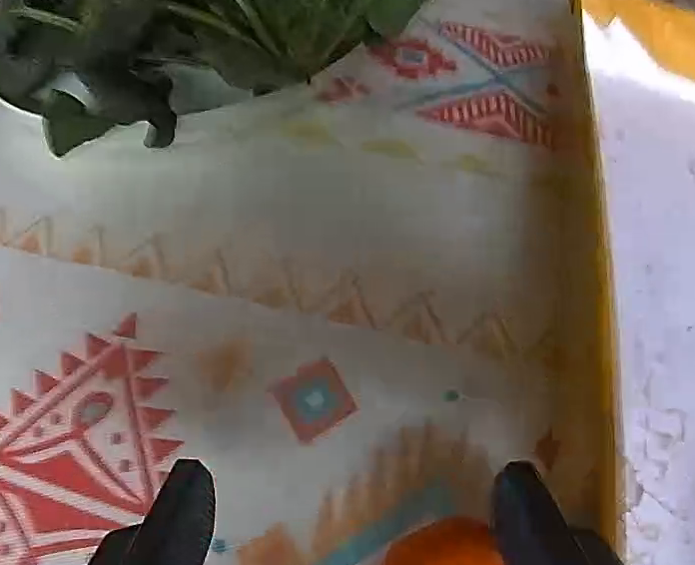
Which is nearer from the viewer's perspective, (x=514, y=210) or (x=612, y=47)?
(x=514, y=210)

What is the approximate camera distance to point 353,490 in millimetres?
144

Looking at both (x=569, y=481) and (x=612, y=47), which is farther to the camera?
(x=612, y=47)

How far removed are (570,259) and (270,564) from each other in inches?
5.14

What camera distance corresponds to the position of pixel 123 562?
0.266ft

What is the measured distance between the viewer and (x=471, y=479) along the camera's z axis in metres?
0.148

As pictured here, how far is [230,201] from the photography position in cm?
19.6

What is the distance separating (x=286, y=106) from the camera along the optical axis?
0.221 metres

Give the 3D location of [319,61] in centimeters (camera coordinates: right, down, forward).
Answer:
(-0.9, -7.4, 19.5)

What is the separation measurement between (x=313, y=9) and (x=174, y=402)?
0.432 ft

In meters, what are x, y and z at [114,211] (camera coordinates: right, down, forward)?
(-0.077, -0.024, 0.192)

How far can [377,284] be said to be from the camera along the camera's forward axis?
0.181 m

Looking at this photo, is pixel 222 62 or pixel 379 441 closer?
pixel 379 441

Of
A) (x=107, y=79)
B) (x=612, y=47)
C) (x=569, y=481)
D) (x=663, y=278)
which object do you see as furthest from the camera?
(x=612, y=47)

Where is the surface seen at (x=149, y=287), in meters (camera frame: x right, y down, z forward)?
(-0.059, 0.001, 0.175)

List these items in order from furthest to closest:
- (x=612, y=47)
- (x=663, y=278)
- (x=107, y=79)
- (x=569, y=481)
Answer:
(x=612, y=47) > (x=663, y=278) > (x=107, y=79) > (x=569, y=481)

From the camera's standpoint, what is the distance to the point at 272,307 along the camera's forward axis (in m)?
0.174

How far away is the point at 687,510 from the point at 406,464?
0.080 meters

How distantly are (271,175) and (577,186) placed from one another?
104 mm

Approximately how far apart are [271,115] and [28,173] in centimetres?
9.2

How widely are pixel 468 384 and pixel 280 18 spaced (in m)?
0.133

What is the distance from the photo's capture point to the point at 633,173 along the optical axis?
0.705ft

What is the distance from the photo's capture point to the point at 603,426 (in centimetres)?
11.3
